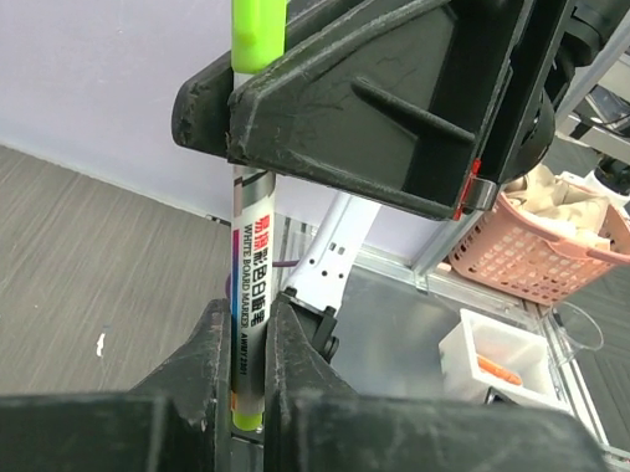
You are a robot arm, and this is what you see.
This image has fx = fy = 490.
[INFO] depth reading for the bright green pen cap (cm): 9.2
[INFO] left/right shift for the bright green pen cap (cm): right by 0.4
